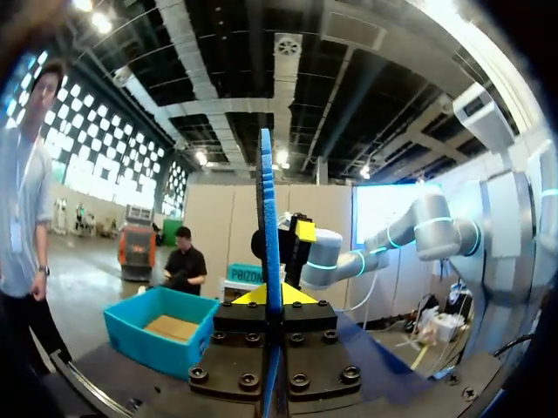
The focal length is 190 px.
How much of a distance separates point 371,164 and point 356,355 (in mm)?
8475

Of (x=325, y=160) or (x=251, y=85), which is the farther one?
(x=325, y=160)

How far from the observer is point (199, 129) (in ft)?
23.088

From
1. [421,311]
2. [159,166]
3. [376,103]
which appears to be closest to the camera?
[421,311]

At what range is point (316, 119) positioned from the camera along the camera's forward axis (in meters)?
5.993

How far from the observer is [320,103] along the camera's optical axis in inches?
206.12

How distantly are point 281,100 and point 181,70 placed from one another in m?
3.518

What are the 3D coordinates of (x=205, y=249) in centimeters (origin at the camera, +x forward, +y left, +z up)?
(245.4, 102.5, -51.2)

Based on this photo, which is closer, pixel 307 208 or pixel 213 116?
pixel 307 208

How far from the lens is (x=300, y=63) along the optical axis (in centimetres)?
393.3

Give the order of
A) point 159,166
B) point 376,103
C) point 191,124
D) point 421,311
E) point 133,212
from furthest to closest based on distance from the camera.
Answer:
point 159,166 → point 191,124 → point 376,103 → point 133,212 → point 421,311

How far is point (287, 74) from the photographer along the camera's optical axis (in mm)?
4087

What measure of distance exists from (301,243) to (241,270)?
1576 millimetres

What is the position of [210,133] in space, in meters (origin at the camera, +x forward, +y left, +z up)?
(7.256, 2.960, 3.545)

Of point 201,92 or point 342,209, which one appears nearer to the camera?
point 342,209

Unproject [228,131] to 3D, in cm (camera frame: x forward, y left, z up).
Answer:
(653.3, 189.5, 323.0)

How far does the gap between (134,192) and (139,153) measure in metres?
1.721

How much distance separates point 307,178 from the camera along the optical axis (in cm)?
871.0

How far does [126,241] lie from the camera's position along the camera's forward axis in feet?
8.309

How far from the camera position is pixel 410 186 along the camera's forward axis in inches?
68.86

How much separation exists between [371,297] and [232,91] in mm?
6535

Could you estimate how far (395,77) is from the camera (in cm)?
331.0

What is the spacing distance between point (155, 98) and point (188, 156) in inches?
153.25
